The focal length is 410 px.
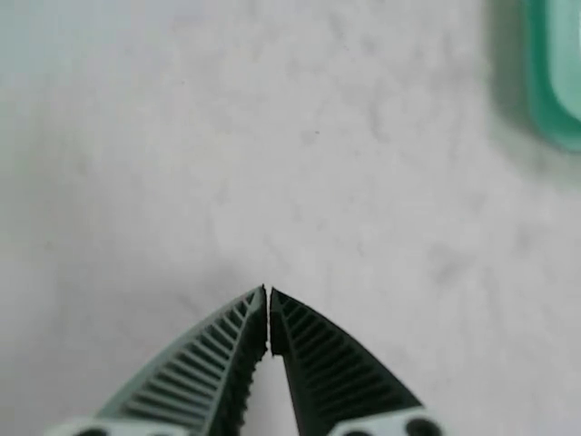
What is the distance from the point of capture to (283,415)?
6.42 inches

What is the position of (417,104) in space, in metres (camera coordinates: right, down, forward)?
(0.051, -0.047, 0.168)

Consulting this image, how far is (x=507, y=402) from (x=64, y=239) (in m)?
0.19

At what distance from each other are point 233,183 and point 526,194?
116mm

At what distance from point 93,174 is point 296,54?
10.2 centimetres

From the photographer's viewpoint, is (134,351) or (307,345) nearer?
(307,345)

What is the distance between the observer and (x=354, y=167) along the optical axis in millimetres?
168

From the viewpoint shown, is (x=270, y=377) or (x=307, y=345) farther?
(x=270, y=377)

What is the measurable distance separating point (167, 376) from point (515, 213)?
137 mm

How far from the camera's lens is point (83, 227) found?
0.18 metres

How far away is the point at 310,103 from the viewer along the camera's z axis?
0.566 ft

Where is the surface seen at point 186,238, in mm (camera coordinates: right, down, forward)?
(-44, 8, 171)

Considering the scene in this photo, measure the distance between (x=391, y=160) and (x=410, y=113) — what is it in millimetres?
21

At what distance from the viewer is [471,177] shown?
0.531 ft

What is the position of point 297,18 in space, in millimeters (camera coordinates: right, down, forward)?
(2, -87, 178)

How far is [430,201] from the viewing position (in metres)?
0.16

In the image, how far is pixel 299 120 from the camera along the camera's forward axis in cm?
17.2

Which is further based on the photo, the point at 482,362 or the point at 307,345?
the point at 482,362

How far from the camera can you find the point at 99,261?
174mm

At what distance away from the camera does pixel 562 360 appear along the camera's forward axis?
0.487ft

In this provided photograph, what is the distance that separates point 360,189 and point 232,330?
83mm
